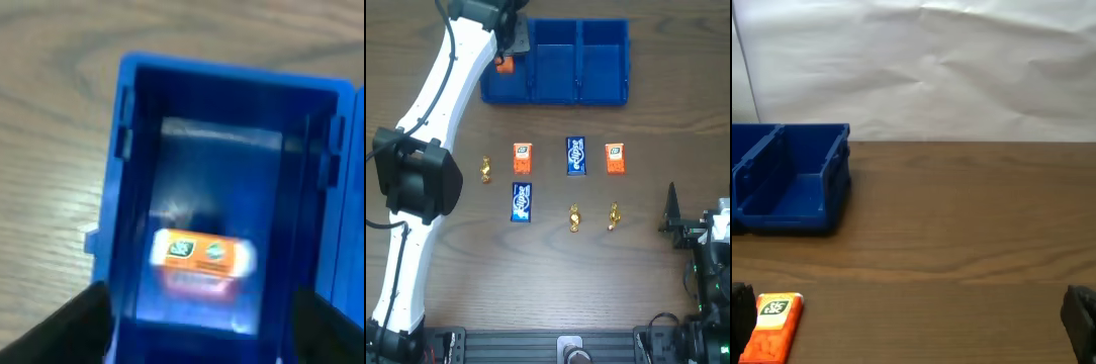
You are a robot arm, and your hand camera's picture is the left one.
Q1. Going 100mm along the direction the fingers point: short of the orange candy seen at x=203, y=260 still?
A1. no

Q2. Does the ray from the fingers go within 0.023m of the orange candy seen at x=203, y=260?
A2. no

